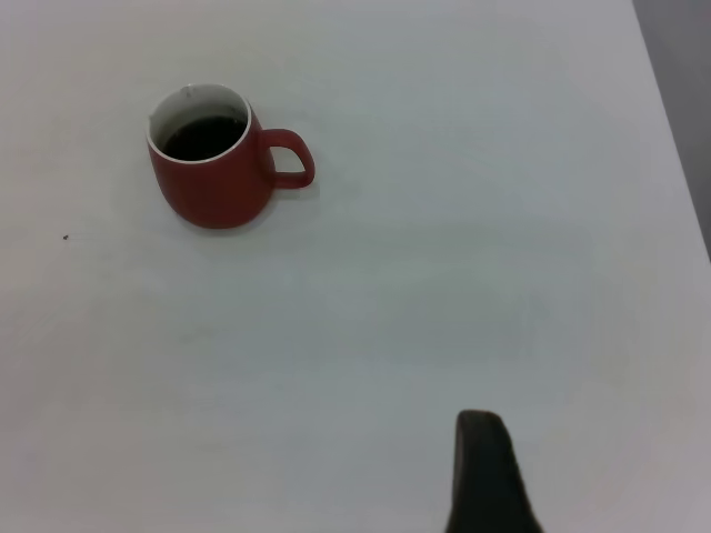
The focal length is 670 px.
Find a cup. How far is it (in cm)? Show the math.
Pixel: (212, 179)
Edges: (184, 88), (260, 211)
Apparent size = sqrt((260 - 184)^2 + (211 - 88)^2) = 145 px
True size ≈ 12.0 cm
Distance from the camera = focal length * true size / apparent size = 670 * 12.0 / 145 = 55.4 cm
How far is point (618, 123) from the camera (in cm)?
62.0
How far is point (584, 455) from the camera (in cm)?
47.1
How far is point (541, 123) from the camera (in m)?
0.62
